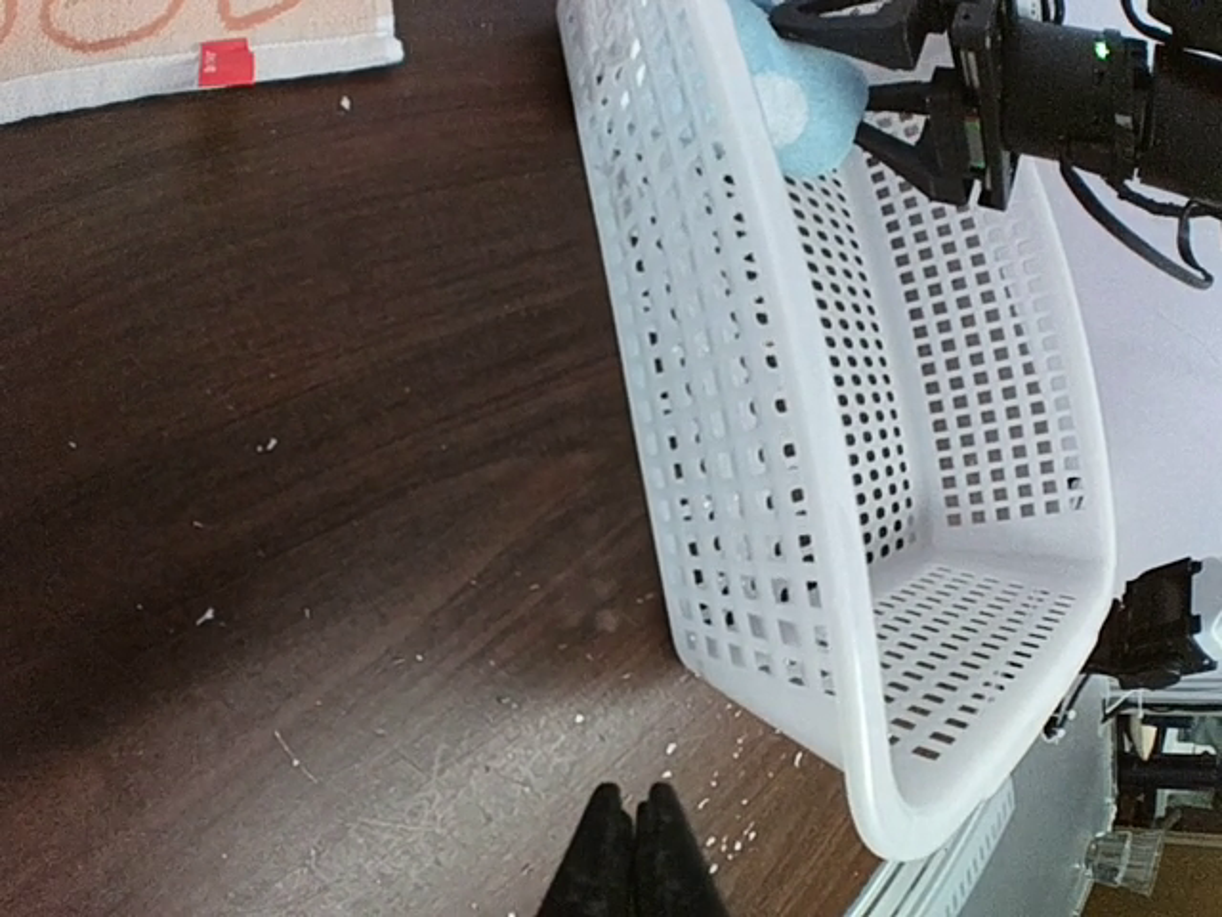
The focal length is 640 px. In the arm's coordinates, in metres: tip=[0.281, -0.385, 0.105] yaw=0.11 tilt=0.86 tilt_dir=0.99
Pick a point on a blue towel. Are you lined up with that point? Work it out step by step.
Blue towel: pixel (812, 90)
Spot straight below the gripper: (434, 716)
Error right in the picture: about 0.107 m
Error up in the picture: about 0.230 m
Picture right, in the arm's axes = (cos(yaw), sin(yaw)) = (cos(0.11), sin(0.11)) = (0.994, 0.110)
Picture up, in the arm's axes = (-sin(yaw), cos(yaw)) = (-0.110, 0.994)
Move = error right * picture right + error up * picture up = 0.107 * (0.994, 0.110) + 0.230 * (-0.110, 0.994) = (0.081, 0.240) m
New position = tip + move = (0.281, -0.385) + (0.081, 0.240) = (0.362, -0.145) m
Length of the move = sqrt(0.081^2 + 0.240^2) = 0.253 m
Lined up (within 0.02 m)? 0.253 >= 0.02, so no
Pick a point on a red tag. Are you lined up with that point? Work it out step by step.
Red tag: pixel (226, 62)
Spot straight below the gripper: (434, 716)
Error right in the picture: about -0.093 m
Error up in the picture: about 0.184 m
Picture right, in the arm's axes = (cos(yaw), sin(yaw)) = (cos(0.11), sin(0.11)) = (0.994, 0.110)
Picture up, in the arm's axes = (-sin(yaw), cos(yaw)) = (-0.110, 0.994)
Move = error right * picture right + error up * picture up = -0.093 * (0.994, 0.110) + 0.184 * (-0.110, 0.994) = (-0.113, 0.173) m
New position = tip + move = (0.281, -0.385) + (-0.113, 0.173) = (0.168, -0.212) m
Length of the move = sqrt((-0.113)^2 + 0.173^2) = 0.207 m
Lined up (within 0.02 m)? 0.207 >= 0.02, so no
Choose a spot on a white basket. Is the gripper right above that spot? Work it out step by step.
White basket: pixel (871, 449)
Spot straight below the gripper: (434, 716)
Error right in the picture: about 0.212 m
Error up in the picture: about 0.108 m
Picture right, in the arm's axes = (cos(yaw), sin(yaw)) = (cos(0.11), sin(0.11)) = (0.994, 0.110)
Picture up, in the arm's axes = (-sin(yaw), cos(yaw)) = (-0.110, 0.994)
Move = error right * picture right + error up * picture up = 0.212 * (0.994, 0.110) + 0.108 * (-0.110, 0.994) = (0.199, 0.131) m
New position = tip + move = (0.281, -0.385) + (0.199, 0.131) = (0.480, -0.254) m
Length of the move = sqrt(0.199^2 + 0.131^2) = 0.238 m
Lined up (within 0.02 m)? 0.238 >= 0.02, so no
